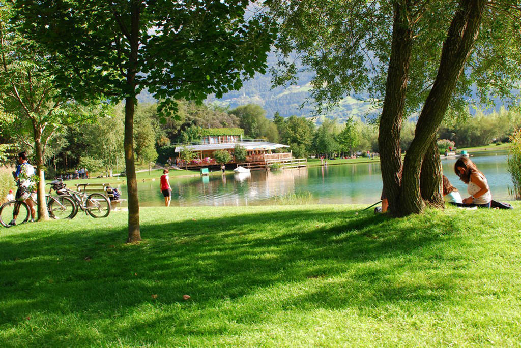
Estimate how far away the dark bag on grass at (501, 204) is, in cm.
616.4
